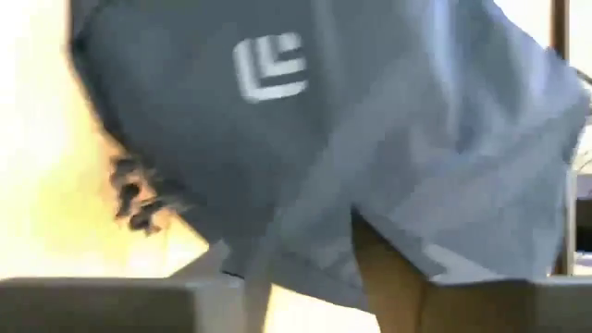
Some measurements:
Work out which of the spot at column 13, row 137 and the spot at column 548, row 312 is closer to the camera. The spot at column 548, row 312
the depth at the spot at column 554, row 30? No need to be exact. 18 inches
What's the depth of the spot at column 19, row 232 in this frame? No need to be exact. 6 inches
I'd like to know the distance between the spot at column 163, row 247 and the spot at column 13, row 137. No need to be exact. 4 inches
